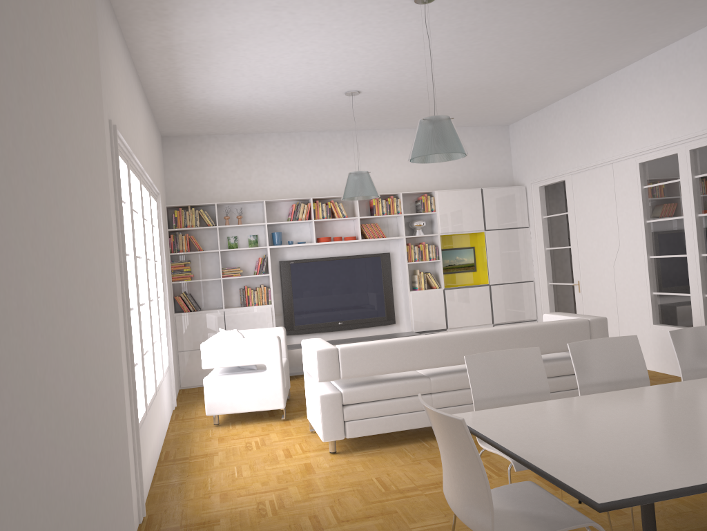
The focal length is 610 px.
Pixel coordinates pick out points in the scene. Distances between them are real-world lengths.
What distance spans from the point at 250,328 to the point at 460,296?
123 inches

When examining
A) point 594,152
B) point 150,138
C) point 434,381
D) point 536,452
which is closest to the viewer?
point 536,452

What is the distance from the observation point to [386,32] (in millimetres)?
5378

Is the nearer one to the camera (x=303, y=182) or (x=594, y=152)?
(x=594, y=152)

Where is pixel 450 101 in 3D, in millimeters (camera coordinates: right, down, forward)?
(1265, -1971, 7983)

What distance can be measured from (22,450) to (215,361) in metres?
4.93

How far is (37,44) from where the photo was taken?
1.54m

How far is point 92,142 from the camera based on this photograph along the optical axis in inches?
86.0

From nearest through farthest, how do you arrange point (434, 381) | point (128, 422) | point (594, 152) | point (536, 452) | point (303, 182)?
point (536, 452)
point (128, 422)
point (434, 381)
point (594, 152)
point (303, 182)

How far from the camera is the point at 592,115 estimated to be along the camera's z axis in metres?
7.73

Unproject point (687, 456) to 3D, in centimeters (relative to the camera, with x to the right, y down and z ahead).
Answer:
(119, 73, 219)

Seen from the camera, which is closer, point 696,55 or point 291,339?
point 696,55

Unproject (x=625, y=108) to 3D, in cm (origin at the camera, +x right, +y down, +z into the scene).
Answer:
(316, -168, 712)

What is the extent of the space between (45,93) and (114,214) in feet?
7.64

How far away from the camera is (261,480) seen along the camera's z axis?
440 cm

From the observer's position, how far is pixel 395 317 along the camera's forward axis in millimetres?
9231

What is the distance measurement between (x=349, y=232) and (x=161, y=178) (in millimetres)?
2760

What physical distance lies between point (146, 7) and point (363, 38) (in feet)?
6.20

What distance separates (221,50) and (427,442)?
3.84 meters

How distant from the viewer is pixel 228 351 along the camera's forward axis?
602 cm

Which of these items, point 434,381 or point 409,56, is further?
point 409,56

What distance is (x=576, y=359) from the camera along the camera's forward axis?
143 inches

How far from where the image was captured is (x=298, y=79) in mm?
6540
